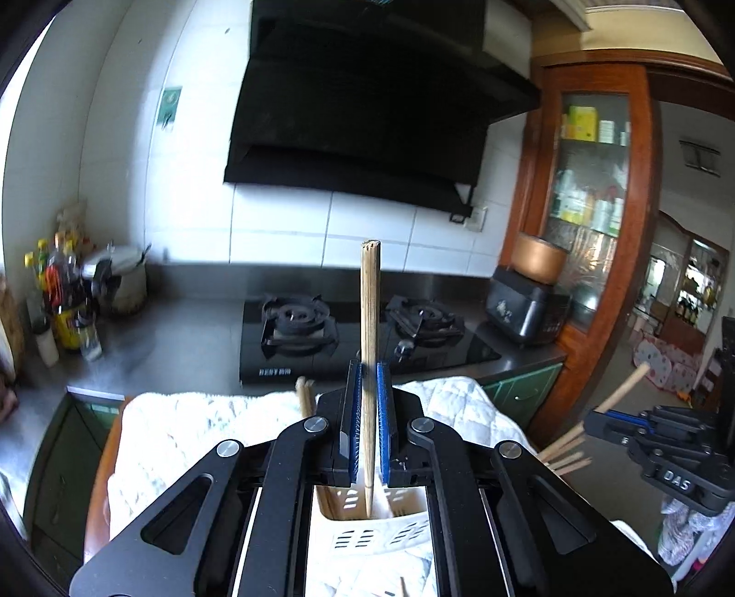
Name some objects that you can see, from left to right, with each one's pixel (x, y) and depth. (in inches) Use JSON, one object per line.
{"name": "black gas stove", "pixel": [285, 338], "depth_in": 27.6}
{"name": "black range hood", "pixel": [396, 100], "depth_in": 29.4}
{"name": "black kitchen appliance", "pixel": [528, 312], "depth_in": 33.8}
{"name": "copper pot", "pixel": [536, 259], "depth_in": 33.6}

